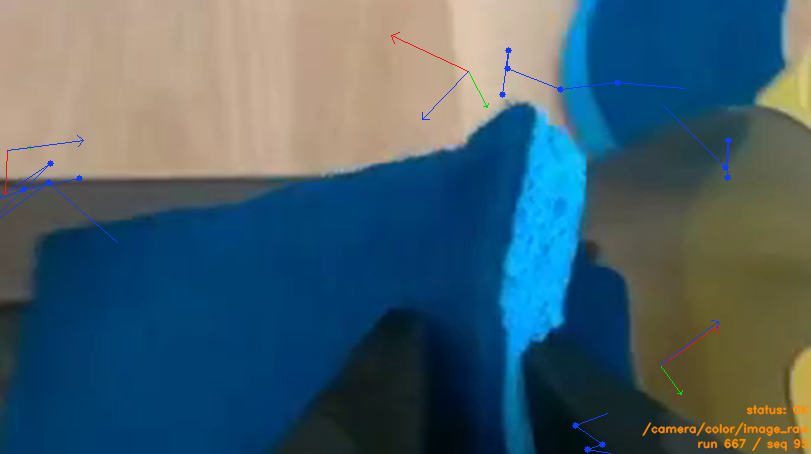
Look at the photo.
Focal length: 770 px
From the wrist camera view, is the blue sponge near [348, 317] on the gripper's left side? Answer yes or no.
Yes.
